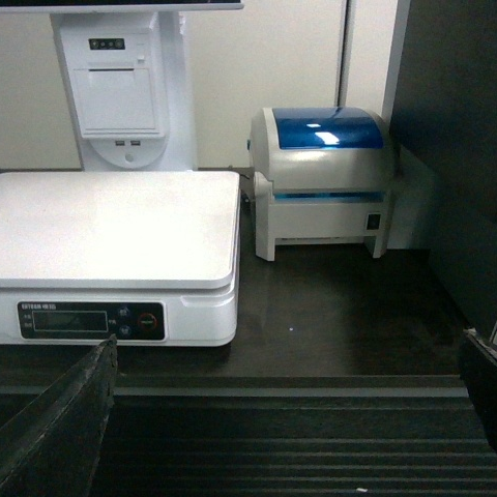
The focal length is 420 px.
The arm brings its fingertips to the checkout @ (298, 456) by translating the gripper 4.4 centimeters to the right, 32.1 centimeters down and 19.3 centimeters forward.
